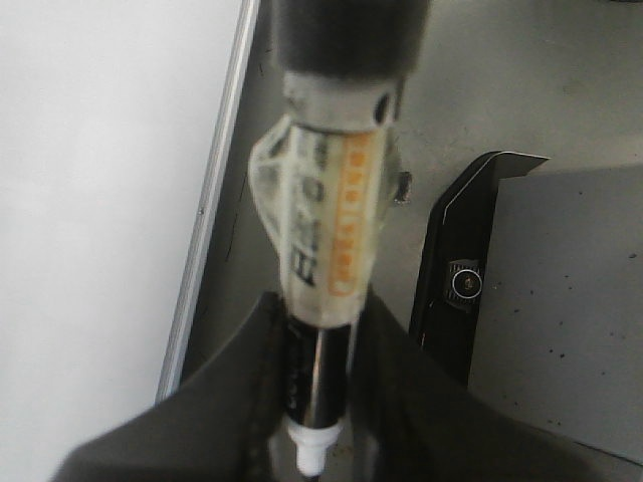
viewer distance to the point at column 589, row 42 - 1044 millimeters
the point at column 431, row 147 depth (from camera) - 1045 millimeters
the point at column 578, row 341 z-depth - 567 millimeters
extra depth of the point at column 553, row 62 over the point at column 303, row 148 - 968 millimeters
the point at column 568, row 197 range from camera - 640 millimeters
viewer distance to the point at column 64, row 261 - 303 millimeters
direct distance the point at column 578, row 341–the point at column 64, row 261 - 533 millimeters
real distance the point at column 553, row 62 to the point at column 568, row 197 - 531 millimeters
